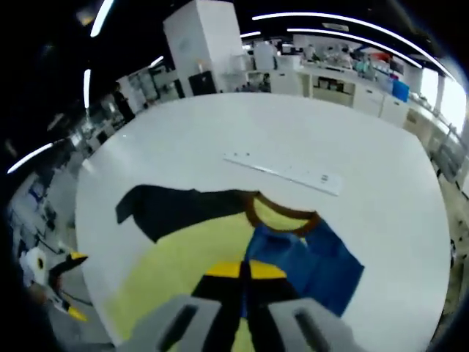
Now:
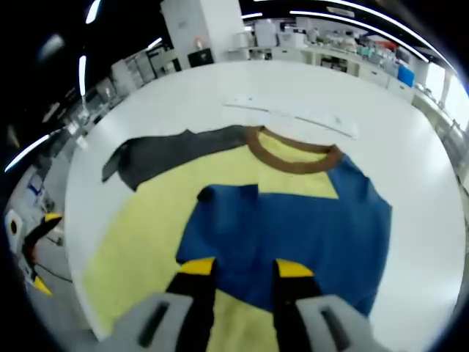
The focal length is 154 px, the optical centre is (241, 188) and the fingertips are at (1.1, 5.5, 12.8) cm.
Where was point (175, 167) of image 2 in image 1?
[187, 227]
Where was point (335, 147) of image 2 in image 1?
[316, 213]
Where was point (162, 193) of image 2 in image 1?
[178, 249]
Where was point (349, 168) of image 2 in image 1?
[325, 232]
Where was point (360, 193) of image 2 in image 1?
[332, 258]
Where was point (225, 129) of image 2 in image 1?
[226, 192]
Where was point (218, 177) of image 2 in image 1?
[221, 241]
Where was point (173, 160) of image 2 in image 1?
[184, 220]
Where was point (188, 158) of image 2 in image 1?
[197, 220]
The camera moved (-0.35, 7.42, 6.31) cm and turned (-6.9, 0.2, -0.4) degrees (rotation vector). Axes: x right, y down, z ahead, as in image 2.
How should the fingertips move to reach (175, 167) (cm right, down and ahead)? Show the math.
Same point in image 1: (187, 227)
Lens distortion: too large to triangulate
Depth by eye ≈ 22.7 cm
Right of the camera ≈ -10.5 cm
Down from the camera ≈ -3.3 cm
Offset = (right, down, depth) − fingertips = (-10.5, -3.3, 22.7) − (1.1, 5.5, 12.8) = (-11.6, -8.8, 9.9) cm
Between the fingers? no
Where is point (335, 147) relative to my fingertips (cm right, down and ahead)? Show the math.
Same point in image 1: (316, 213)
Lens distortion: too large to triangulate
Depth by eye ≈ 18.5 cm
Right of the camera ≈ 13.5 cm
Down from the camera ≈ -5.9 cm
Offset = (right, down, depth) − fingertips = (13.5, -5.9, 18.5) − (1.1, 5.5, 12.8) = (12.4, -11.4, 5.7) cm
Between the fingers? no
